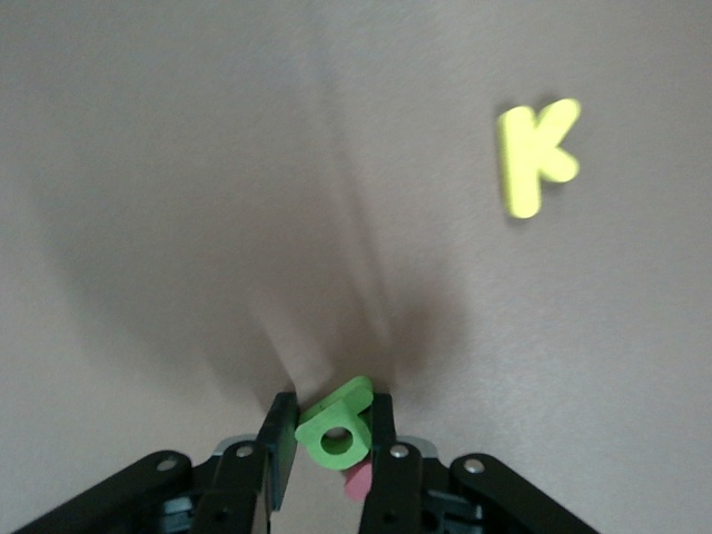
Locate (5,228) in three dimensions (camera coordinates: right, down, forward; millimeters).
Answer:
(-122, -15, 147)

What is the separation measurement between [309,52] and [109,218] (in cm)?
8.6

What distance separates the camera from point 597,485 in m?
0.16

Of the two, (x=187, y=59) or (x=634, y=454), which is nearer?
(x=187, y=59)

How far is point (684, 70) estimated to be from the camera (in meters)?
0.13

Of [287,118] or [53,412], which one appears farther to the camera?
[53,412]

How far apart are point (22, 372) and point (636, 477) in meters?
0.23

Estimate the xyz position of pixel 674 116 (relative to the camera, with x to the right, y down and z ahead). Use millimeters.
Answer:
(98, -48, 133)

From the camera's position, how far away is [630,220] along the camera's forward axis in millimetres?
139

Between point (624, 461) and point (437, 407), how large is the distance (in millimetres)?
72

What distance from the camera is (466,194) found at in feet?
0.46

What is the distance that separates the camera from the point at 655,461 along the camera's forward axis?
15.5 cm

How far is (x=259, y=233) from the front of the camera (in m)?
0.14

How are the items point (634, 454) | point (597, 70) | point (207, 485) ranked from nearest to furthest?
point (207, 485) < point (597, 70) < point (634, 454)

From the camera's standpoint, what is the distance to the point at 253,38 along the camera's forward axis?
0.435 ft

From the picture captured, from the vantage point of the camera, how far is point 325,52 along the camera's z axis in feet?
0.43

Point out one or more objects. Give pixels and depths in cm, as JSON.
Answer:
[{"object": "tilted green letter", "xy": [335, 427], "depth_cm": 15.6}, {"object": "pink-red letter", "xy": [356, 482], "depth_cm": 15.3}]

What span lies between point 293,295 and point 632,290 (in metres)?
0.11
